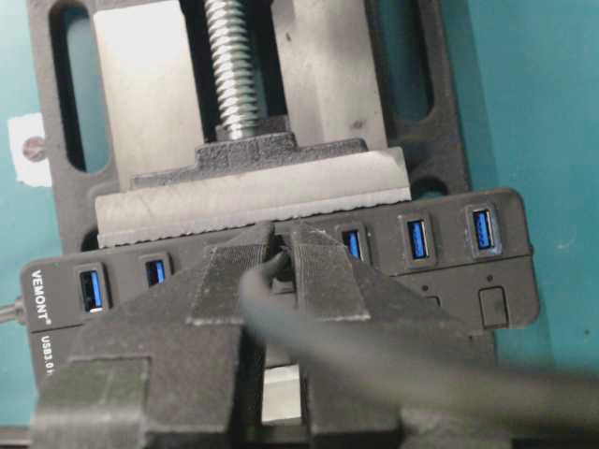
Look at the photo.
### Compute the depth of the fixed hub seen at (487,282) in camera coordinates. I need it in centimetres. Number only.
18.8

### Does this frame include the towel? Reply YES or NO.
NO

### How far is the spot at (43,85) from me, looking through this camera, in centimetres? Number only.
23.6

### What's the depth to the spot at (393,110), in centimetres? Number only.
23.0

